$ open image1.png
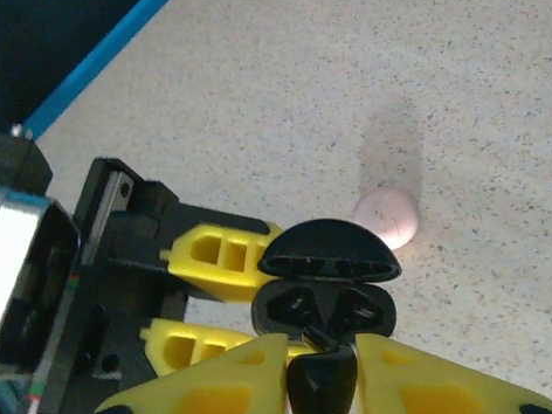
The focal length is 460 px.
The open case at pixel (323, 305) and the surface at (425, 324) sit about 17 cm from each other.
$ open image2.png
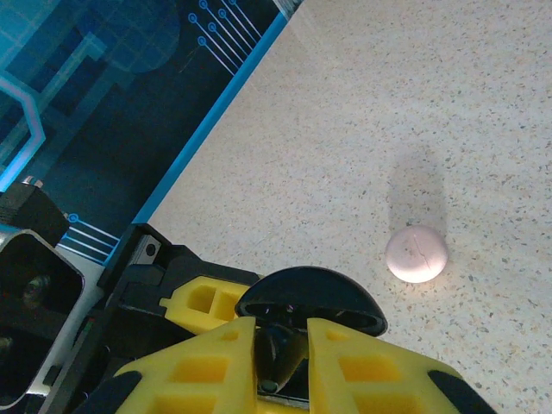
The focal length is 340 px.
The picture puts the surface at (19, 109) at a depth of 54 cm.
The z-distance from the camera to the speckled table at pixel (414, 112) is 37 cm.
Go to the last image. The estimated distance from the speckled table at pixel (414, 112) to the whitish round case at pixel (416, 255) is 18 cm.
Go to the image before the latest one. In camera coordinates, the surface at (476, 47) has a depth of 38 cm.
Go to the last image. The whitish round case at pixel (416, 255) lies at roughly 27 cm from the camera.
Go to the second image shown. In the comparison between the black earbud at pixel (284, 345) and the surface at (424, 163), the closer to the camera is the black earbud at pixel (284, 345).
